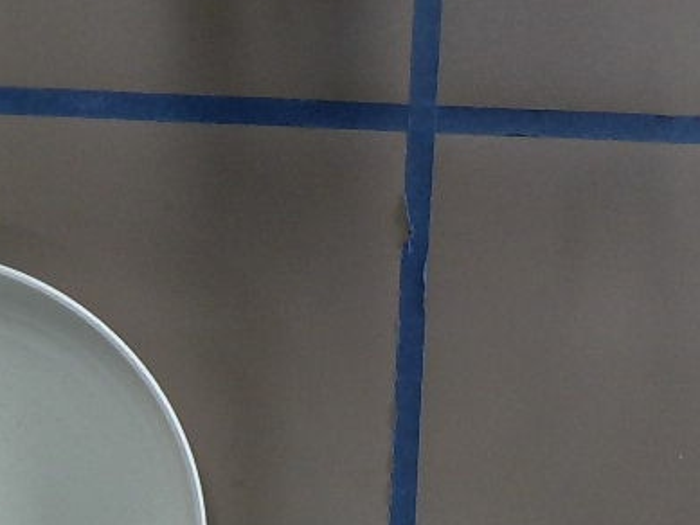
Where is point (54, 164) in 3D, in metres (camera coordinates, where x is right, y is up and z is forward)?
(-0.108, 0.036, 0.314)

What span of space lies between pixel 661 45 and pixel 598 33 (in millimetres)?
23

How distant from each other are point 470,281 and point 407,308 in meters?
0.025

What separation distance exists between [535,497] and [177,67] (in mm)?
207

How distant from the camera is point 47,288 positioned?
11.99 inches

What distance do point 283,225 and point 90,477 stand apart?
0.119 m

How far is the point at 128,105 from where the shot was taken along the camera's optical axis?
312 millimetres

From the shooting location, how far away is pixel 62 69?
1.025ft

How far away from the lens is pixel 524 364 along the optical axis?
0.306m

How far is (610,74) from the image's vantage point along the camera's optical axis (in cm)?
30.3

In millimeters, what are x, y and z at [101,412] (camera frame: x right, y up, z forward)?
(-92, -56, 309)

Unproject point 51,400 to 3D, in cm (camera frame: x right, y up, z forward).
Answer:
(-11.1, -5.1, 31.1)

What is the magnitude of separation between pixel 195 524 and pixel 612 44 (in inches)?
9.10

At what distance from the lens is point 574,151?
30.4cm

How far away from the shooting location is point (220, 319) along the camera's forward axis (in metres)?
0.312

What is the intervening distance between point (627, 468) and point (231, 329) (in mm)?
158

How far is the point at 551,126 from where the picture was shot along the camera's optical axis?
0.304 metres

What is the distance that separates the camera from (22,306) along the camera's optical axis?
31.1 cm
